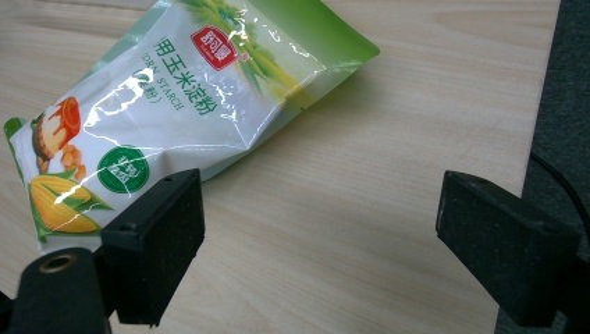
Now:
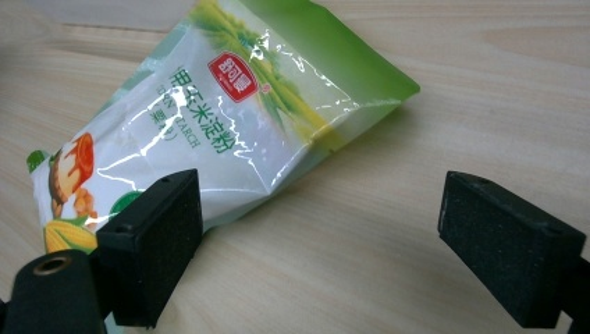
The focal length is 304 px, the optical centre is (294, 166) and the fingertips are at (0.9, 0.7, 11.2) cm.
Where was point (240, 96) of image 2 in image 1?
[220, 65]
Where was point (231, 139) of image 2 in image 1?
[213, 103]
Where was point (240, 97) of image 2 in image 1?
[221, 65]
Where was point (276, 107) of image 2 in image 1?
[253, 73]
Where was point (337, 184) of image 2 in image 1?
[309, 144]
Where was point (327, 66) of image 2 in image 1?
[299, 33]
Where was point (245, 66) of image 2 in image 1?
[226, 37]
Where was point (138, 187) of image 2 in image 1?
[123, 143]
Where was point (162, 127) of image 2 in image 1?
[147, 91]
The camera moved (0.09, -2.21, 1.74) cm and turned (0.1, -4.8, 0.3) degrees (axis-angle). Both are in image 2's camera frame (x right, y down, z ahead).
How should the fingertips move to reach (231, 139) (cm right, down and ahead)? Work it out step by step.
In image 1: (213, 103)
Lens distortion: small
With the camera's turn undone = (213, 103) rotated by (-0.1, 4.8, -0.3) degrees = (239, 105)
Disparity in y = 105 − 139 = -34 px
Pixels from centre = 105 − 166 = -61 px
Depth = (focal length × move down − pixels from centre × move ahead) ÷ disparity = (304 × (-2.21) − (-61) × 1.74) ÷ (-34) = (-671.84 − (-106.14)) ÷ (-34) = -565.7 ÷ (-34) = 16.6 cm
Right of the camera = (x − centre x) × depth ÷ focal length = (231 − 294) × 16.6 ÷ 304 = -3.4 cm
Down from the camera = (y − centre y) × depth ÷ focal length = (139 − 166) × 16.6 ÷ 304 = -1.5 cm
Offset = (right, down, depth) − fingertips = (-3.4, -1.5, 16.6) − (0.9, 0.7, 11.2) = (-4.3, -2.2, 5.4) cm
Would the fingertips close on that exact spot? no
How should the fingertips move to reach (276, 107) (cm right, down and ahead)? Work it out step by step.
In image 1: (253, 73)
Lens distortion: small
With the camera's turn undone = (253, 73) rotated by (-0.1, 4.8, -0.3) degrees = (278, 74)
Disparity in y = 74 − 107 = -33 px
Pixels from centre = 74 − 166 = -92 px
Depth = (focal length × move down − pixels from centre × move ahead) ÷ disparity = (304 × (-2.21) − (-92) × 1.74) ÷ (-33) = (-671.84 − (-160.08)) ÷ (-33) = -511.76 ÷ (-33) = 15.5 cm
Right of the camera = (x − centre x) × depth ÷ focal length = (276 − 294) × 15.5 ÷ 304 = -0.9 cm
Down from the camera = (y − centre y) × depth ÷ focal length = (107 − 166) × 15.5 ÷ 304 = -3.0 cm
Offset = (right, down, depth) − fingertips = (-0.9, -3.0, 15.5) − (0.9, 0.7, 11.2) = (-1.8, -3.7, 4.3) cm
Would the fingertips close on that exact spot? no
